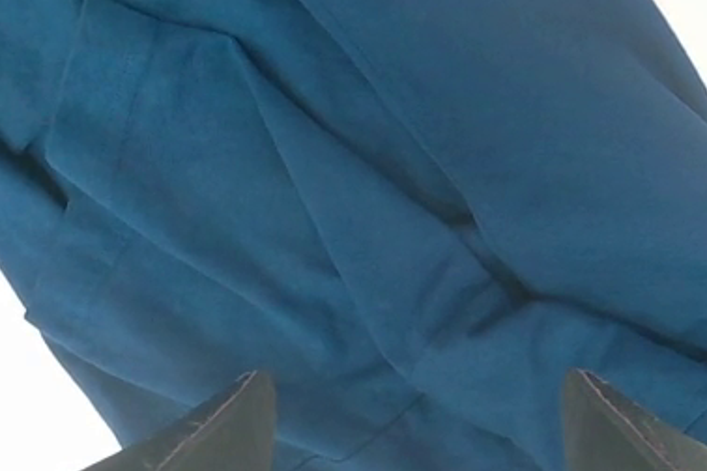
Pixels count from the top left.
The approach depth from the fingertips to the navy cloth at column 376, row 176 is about 142 mm.
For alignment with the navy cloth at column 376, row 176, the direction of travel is left.
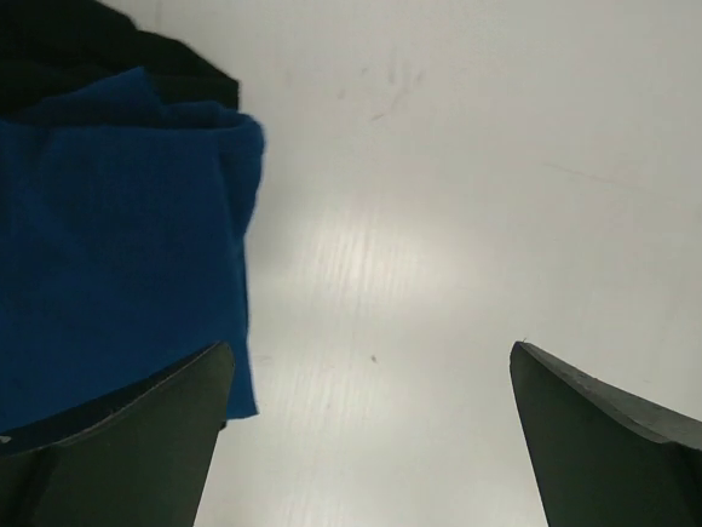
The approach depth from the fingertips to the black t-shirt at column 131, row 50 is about 187 mm.
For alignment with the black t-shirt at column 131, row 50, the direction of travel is left.
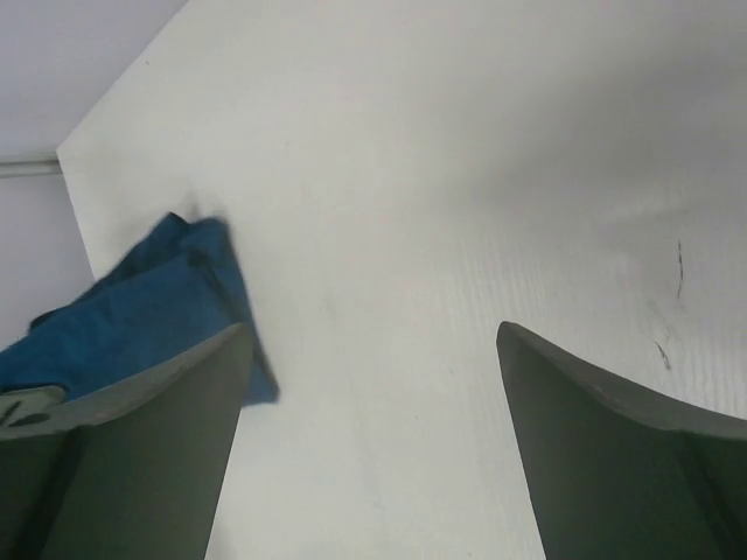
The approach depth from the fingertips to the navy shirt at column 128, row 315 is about 160 mm.
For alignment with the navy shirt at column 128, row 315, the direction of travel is left.
